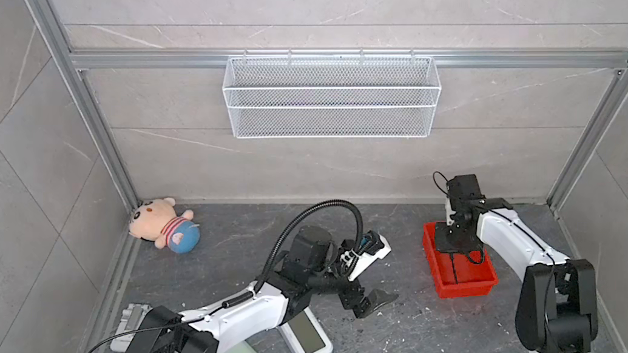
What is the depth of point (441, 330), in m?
0.987
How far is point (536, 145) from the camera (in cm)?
114.4
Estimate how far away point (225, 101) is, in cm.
88.5
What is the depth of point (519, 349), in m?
0.958
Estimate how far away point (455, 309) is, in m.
1.020
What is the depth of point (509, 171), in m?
1.199
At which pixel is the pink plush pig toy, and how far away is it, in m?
(159, 221), 1.090 m
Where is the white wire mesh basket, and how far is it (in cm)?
(262, 103), 90.2 cm
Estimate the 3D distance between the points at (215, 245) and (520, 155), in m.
0.833
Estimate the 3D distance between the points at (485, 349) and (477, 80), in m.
0.599
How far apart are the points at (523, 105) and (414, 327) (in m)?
0.584
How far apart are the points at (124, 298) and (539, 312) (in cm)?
88.3
